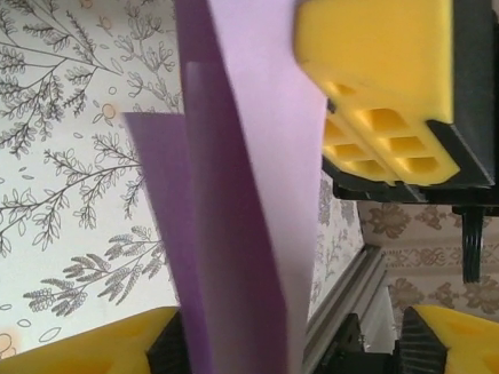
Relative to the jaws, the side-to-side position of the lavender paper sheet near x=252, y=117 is 0.8 cm to the left.
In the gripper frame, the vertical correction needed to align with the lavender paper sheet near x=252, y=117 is 4.5 cm up.
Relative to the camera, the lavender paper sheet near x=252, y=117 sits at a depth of 7.9 cm.
